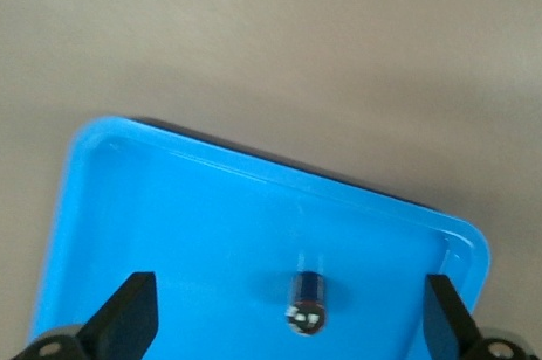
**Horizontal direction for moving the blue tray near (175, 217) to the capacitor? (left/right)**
Right.

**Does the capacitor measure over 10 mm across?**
Yep.

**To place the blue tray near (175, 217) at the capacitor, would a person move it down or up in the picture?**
Down.

